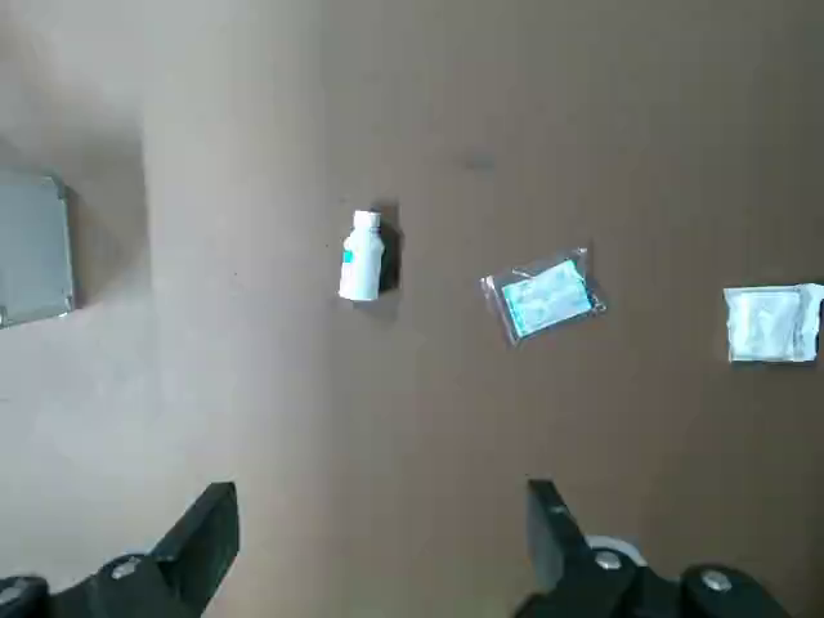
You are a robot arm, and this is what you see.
fingertips to the white disinfectant bottle:
Left: 5 centimeters / up: 8 centimeters / forward: 41 centimeters
